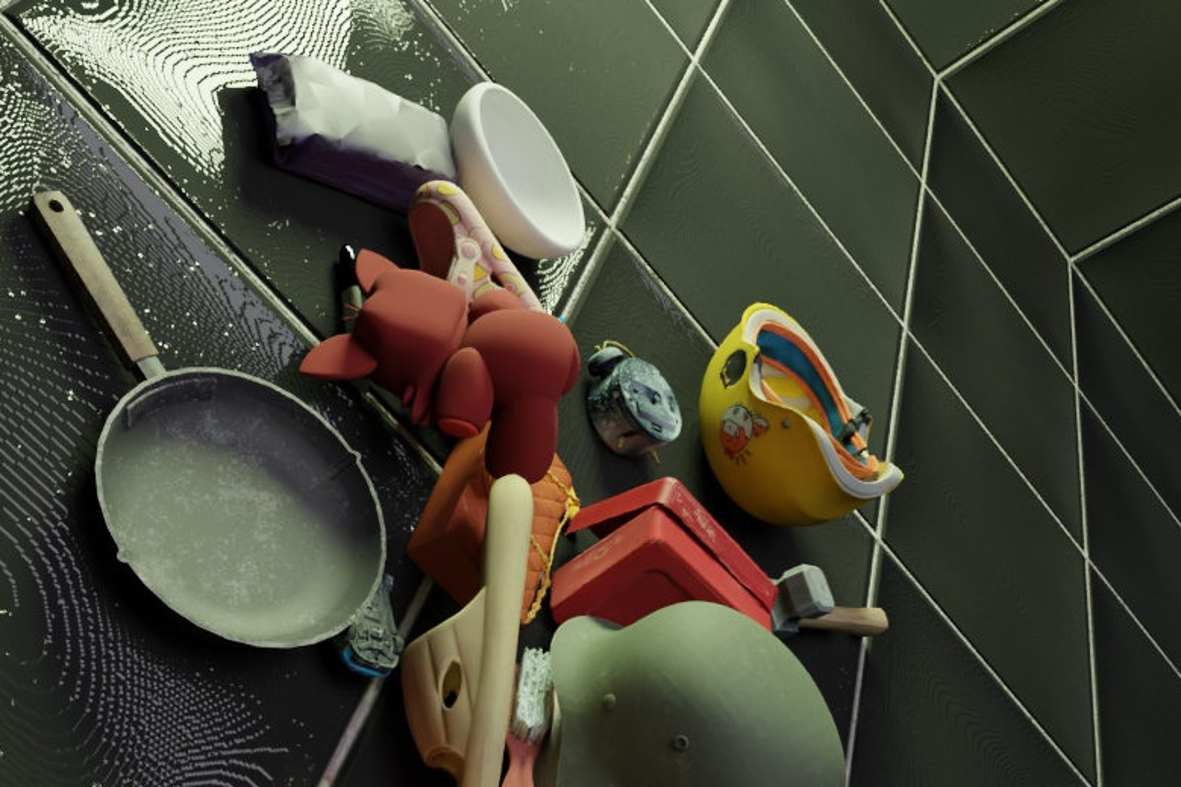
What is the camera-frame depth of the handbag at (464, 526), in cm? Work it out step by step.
Edges: (491, 425), (422, 571)
Physical span across the line of sight ≈ 12.9 cm
Span in the image = √((491 - 422)² + (571 - 425)²) = 161 px
Focal length ≈ 1390 px
Distance = focal length · physical span / span in the image = 1390 · 12.9 / 161 = 111.4 cm
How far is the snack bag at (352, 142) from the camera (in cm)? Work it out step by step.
Edges: (260, 89), (454, 164)
Physical span across the line of sight ≈ 17.7 cm
Span in the image = √((454 - 260)² + (164 - 89)²) = 208 px
Distance = focal length · physical span / span in the image = 1390 · 17.7 / 208 = 118.3 cm
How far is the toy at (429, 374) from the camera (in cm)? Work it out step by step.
Edges: (323, 340), (553, 461)
Physical span across the line of sight ≈ 20.0 cm
Span in the image = √((553 - 323)² + (461 - 340)²) = 260 px
Distance = focal length · physical span / span in the image = 1390 · 20.0 / 260 = 106.9 cm
